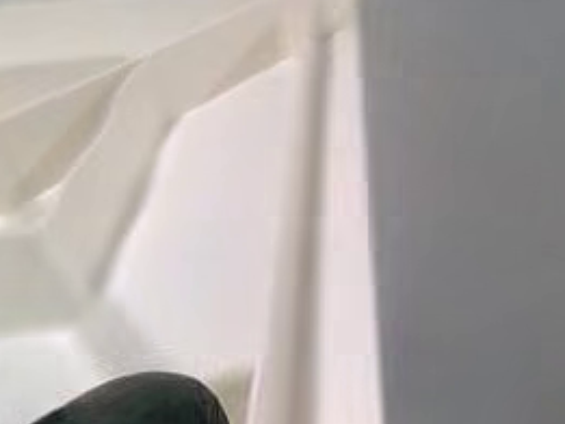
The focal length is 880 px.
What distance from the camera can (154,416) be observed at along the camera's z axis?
0.085 meters

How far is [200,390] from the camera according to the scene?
0.097 meters

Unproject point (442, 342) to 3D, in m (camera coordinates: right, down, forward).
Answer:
(0.012, 0.010, 0.064)

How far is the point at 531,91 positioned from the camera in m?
0.056

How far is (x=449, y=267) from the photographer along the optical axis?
6.2cm

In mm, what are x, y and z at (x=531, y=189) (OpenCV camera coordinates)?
(17, -2, 57)

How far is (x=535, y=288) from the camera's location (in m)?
0.058

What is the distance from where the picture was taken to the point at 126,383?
9.2cm

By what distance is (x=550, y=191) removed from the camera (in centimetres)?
5.7

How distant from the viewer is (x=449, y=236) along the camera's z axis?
6.1cm

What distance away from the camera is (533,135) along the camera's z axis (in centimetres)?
5.6
